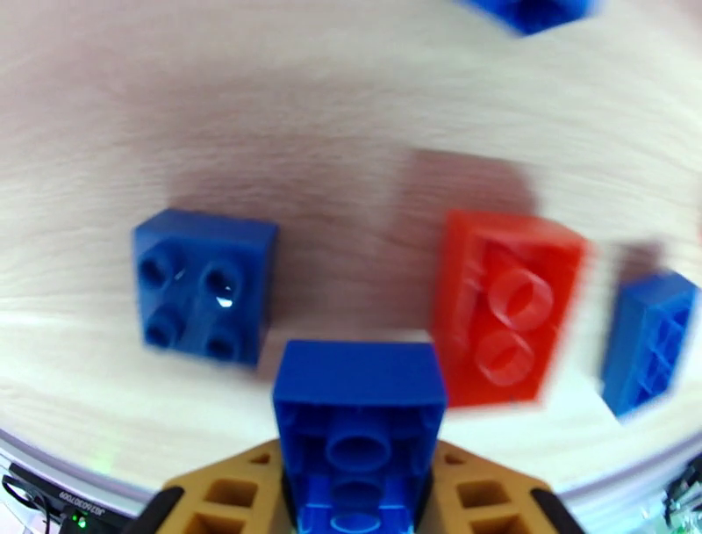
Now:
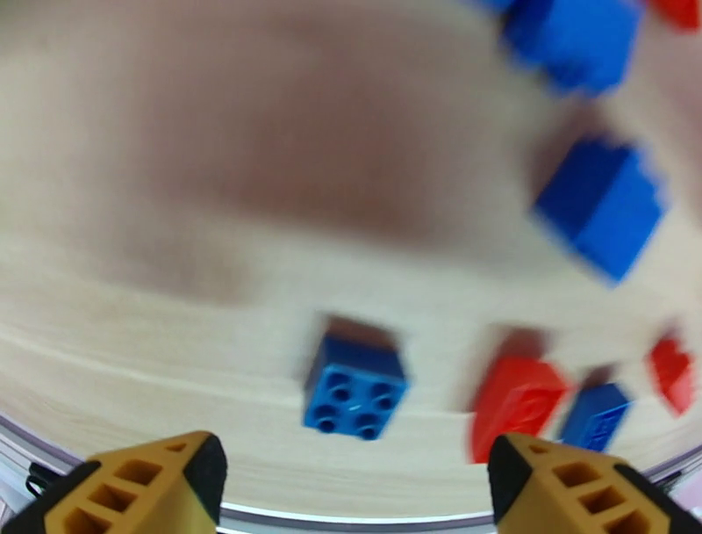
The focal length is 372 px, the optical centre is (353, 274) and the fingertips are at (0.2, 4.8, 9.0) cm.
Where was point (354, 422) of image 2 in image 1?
[210, 330]
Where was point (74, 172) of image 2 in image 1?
out of view
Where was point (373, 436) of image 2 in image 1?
[229, 356]
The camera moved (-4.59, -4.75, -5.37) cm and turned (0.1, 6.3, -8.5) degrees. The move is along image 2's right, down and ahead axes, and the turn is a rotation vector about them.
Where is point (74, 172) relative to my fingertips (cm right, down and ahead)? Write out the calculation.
In image 1: out of view, so can't triangulate
Depth by eye ≈ 10.1 cm
Right of the camera ≈ -10.4 cm
Down from the camera ≈ -3.8 cm
From the fingertips = (right, down, depth) - fingertips = (-10.4, -3.8, 10.1) - (0.2, 4.8, 9.0) = (-10.6, -8.6, 1.1) cm
Between the fingers? no
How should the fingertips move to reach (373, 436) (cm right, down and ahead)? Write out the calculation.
In image 1: (229, 356)
Lens distortion: small
With the camera's turn undone = (229, 356) rotated by (-0.1, -6.3, 8.5) degrees = (170, 337)
Shift in x = 170 - 373 = -203 px
Pixels from centre = 170 - 353 = -183 px
Depth = (focal length × move right - pixels from centre × move ahead) / shift = (372 × (-4.59) - (-183) × (-5.37)) / (-203) = (-1707.48 - 982.71) / (-203) = -2690.19 / (-203) = 13.3 cm
Right of the camera ≈ 0.8 cm
Down from the camera ≈ 6.3 cm
From the fingertips = (right, down, depth) - fingertips = (0.8, 6.3, 13.3) - (0.2, 4.8, 9.0) = (0.6, 1.5, 4.3) cm
Between the fingers? no
